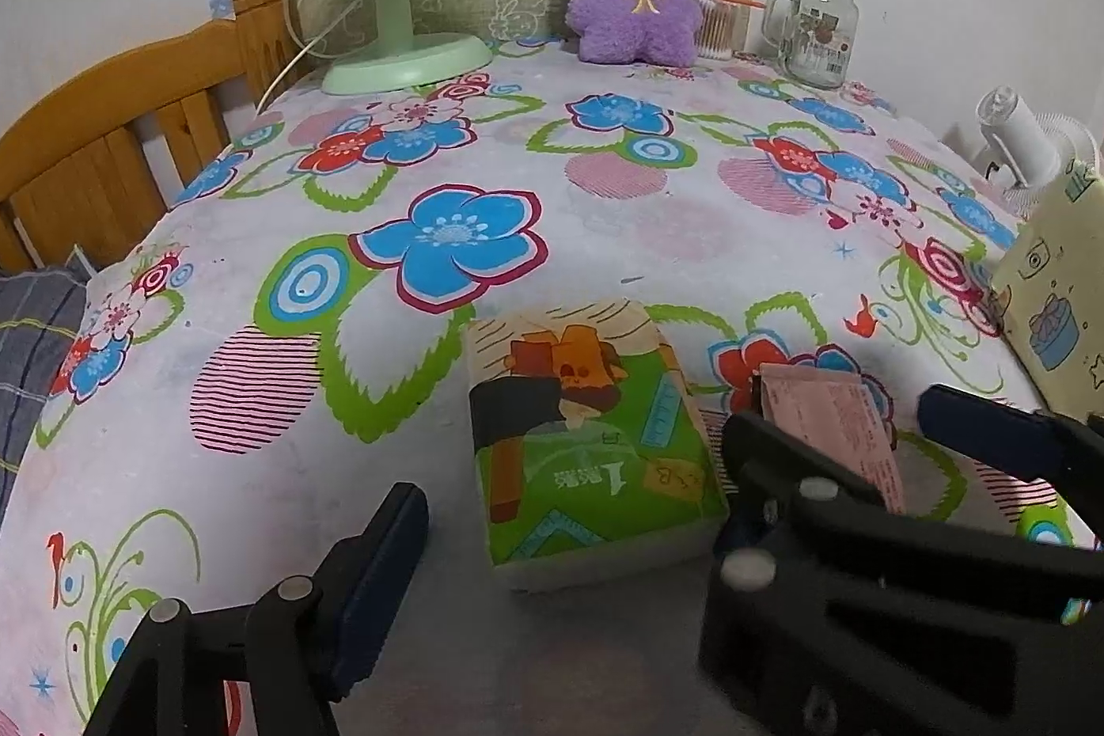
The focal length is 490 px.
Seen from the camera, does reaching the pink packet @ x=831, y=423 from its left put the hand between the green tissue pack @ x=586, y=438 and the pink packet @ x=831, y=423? Yes
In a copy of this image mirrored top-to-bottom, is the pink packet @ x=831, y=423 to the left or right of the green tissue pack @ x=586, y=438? Right
